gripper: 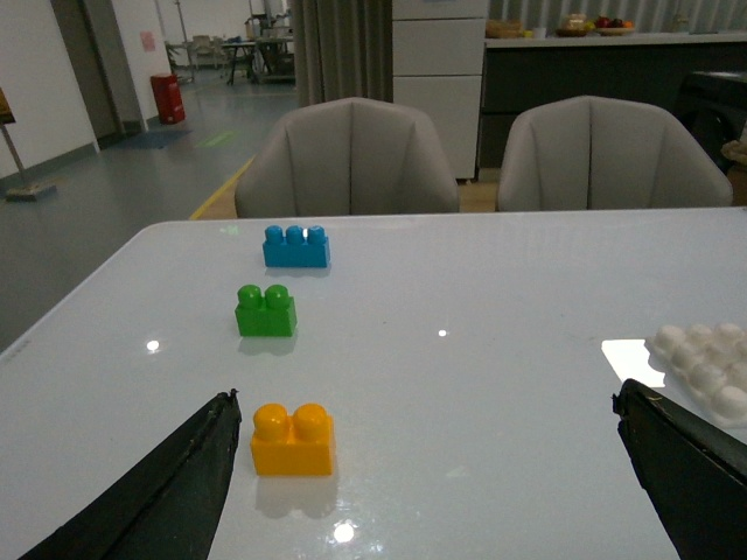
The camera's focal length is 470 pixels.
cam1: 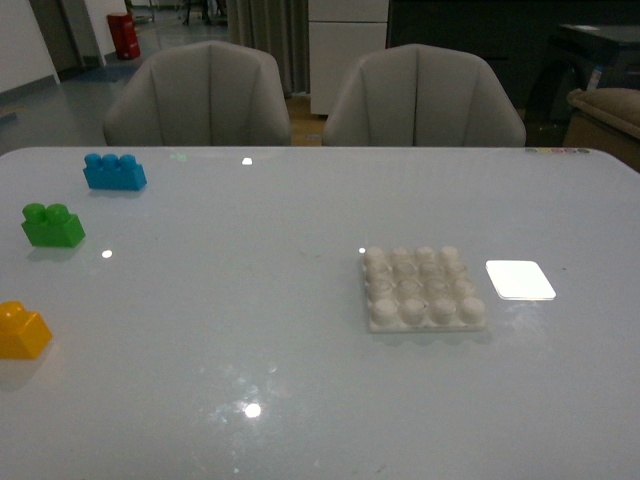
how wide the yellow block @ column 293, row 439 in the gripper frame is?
6.5 centimeters
